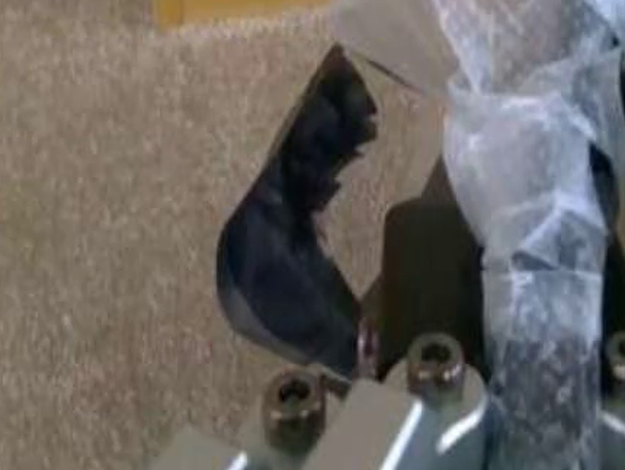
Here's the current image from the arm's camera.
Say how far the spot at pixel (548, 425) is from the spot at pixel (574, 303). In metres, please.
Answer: My estimate is 0.014 metres.
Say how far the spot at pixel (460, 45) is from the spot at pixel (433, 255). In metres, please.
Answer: My estimate is 0.026 metres.
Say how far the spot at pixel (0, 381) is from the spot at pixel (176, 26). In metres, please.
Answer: My estimate is 0.189 metres.
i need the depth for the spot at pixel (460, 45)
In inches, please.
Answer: Roughly 4.3 inches from the viewpoint.
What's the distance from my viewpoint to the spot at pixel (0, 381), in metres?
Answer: About 0.409 metres.
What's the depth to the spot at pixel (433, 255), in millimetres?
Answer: Around 109 millimetres.
